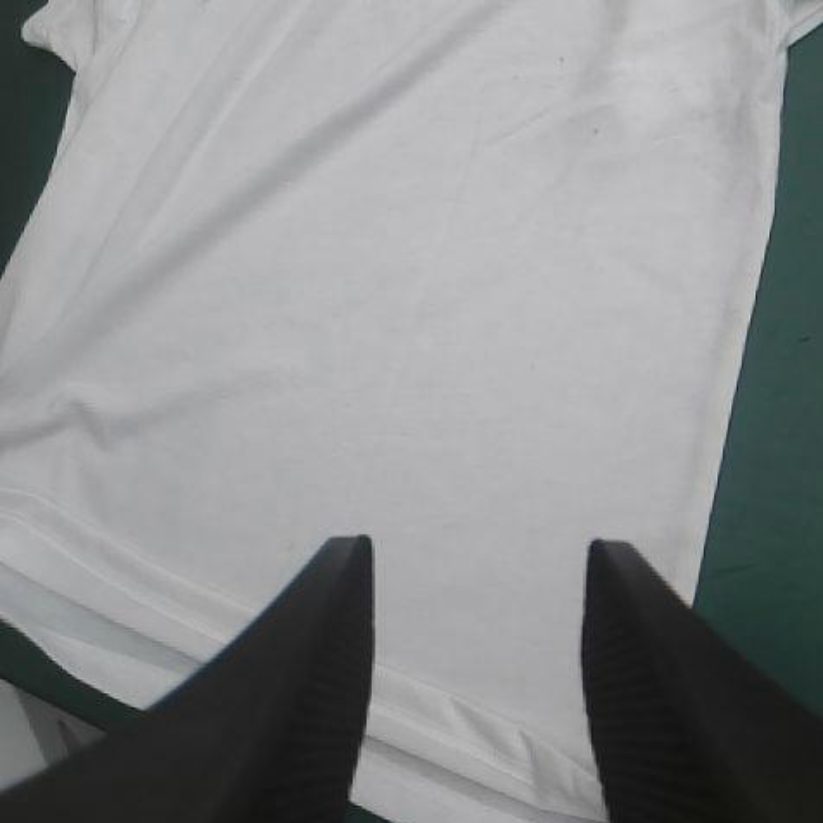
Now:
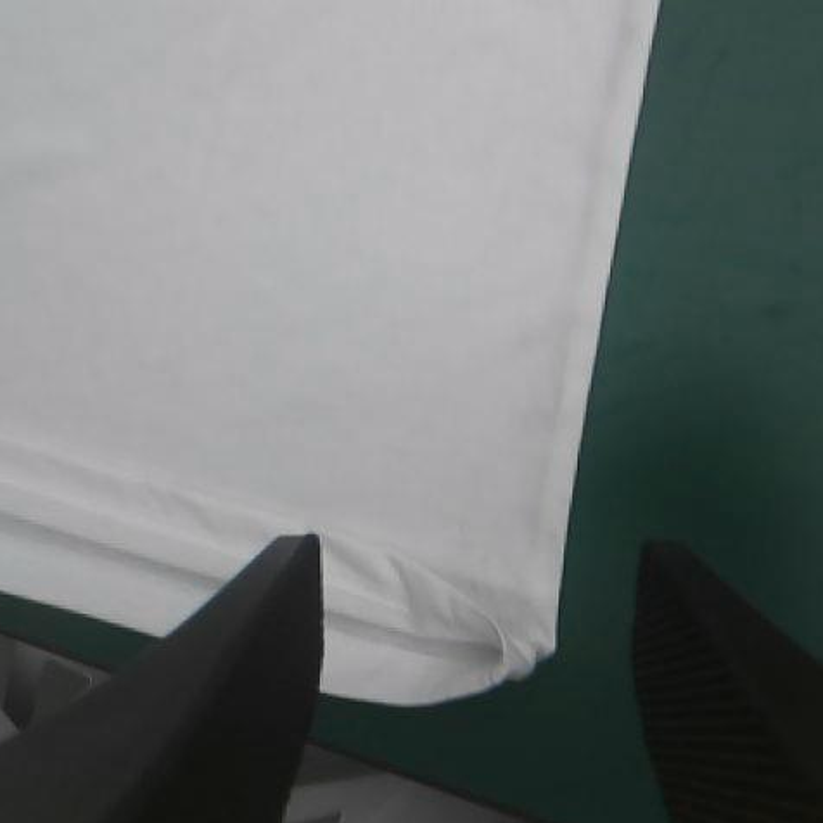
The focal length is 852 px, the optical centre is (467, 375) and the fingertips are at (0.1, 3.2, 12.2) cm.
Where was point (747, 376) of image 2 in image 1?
out of view
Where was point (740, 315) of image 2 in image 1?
[818, 548]
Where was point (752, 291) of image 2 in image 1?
out of view
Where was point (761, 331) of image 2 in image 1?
out of view
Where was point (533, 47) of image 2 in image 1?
[658, 322]
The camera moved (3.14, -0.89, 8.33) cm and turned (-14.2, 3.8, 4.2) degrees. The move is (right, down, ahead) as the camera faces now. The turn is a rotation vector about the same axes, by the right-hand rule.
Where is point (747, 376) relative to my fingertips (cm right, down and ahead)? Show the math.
Match in image 1: out of view, so can't triangulate
Estimated depth ~ 26.7 cm
Right of the camera = (x - centre x) * depth / focal length = (747 - 467) * 26.7 / 852 = 8.8 cm
Down from the camera = (y - centre y) * depth / focal length = (376 - 375) * 26.7 / 852 = 0.0 cm
From the fingertips = (right, down, depth) - fingertips = (8.8, 0.0, 26.7) - (0.1, 3.2, 12.2) = (8.7, -3.2, 14.5) cm
Would the fingertips close on that exact spot? no
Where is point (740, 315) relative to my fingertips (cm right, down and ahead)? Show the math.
Match in image 1: (818, 548)
Lens distortion: small, but the point shifts too little to triangulate reliably
Estimated depth ~ 26.8 cm
Right of the camera = (x - centre x) * depth / focal length = (740 - 467) * 26.8 / 852 = 8.6 cm
Down from the camera = (y - centre y) * depth / focal length = (315 - 375) * 26.8 / 852 = -1.9 cm
From the fingertips = (right, down, depth) - fingertips = (8.6, -1.9, 26.8) - (0.1, 3.2, 12.2) = (8.5, -5.1, 14.6) cm
Would the fingertips close on that exact spot? no
